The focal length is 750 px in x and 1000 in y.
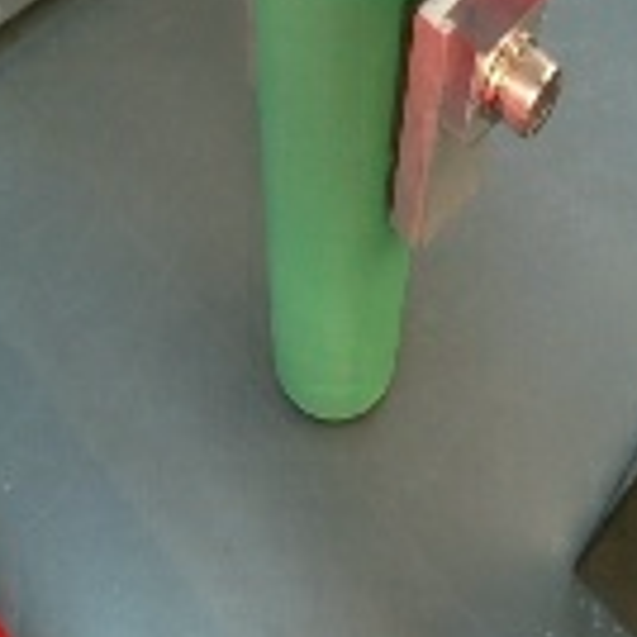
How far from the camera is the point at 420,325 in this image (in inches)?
8.09

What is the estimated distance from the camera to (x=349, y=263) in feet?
0.504

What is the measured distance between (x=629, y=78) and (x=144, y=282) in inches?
6.52

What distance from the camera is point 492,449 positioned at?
191 millimetres

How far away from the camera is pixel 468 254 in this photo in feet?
0.707

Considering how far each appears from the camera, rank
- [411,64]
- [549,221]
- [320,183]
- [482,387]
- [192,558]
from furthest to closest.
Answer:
[549,221], [482,387], [192,558], [320,183], [411,64]

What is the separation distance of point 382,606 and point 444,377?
0.160 ft

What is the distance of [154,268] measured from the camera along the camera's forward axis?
0.688 ft

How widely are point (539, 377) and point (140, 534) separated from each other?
0.351ft

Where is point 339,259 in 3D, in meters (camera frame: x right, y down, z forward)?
(0.004, -0.009, 0.153)

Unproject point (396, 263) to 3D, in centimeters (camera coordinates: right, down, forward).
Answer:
(1.7, -0.9, 16.0)

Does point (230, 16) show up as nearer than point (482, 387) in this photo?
No

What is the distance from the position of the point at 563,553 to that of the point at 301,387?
0.070 meters

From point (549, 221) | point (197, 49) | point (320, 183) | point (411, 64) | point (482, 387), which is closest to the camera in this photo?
point (411, 64)

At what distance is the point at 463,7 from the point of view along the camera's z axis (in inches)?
4.39

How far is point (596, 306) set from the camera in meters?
0.209

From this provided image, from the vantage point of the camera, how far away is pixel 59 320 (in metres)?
0.202

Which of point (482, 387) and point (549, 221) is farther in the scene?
point (549, 221)

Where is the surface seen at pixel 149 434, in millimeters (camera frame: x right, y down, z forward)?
(-43, 22, 189)

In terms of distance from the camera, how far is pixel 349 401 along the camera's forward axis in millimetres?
182

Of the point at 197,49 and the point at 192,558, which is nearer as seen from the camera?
the point at 192,558

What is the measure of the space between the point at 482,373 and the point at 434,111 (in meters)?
0.093

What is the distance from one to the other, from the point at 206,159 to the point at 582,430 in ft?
0.401
